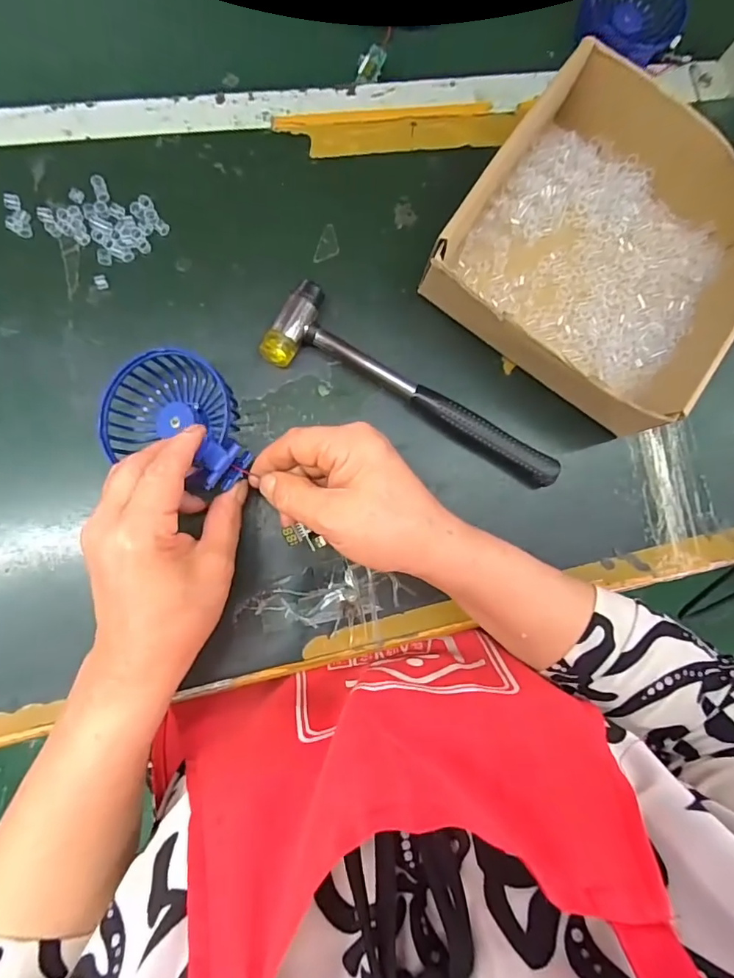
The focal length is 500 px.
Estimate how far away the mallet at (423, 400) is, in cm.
37.0
